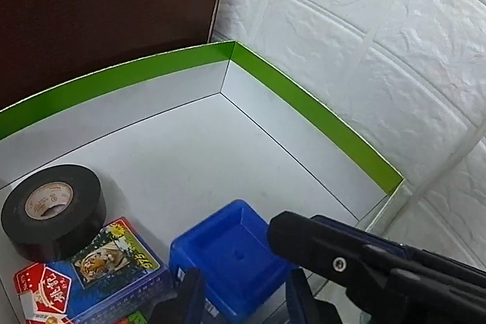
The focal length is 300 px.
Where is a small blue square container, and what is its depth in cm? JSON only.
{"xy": [228, 253], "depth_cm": 14.7}
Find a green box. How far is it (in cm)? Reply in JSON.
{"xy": [346, 137], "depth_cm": 23.0}
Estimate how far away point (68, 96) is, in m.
0.17
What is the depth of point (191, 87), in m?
0.27
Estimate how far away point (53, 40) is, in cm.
14.2
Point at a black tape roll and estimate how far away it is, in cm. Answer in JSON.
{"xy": [54, 209], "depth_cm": 15.3}
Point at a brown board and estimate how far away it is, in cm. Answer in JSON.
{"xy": [29, 30], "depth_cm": 12.3}
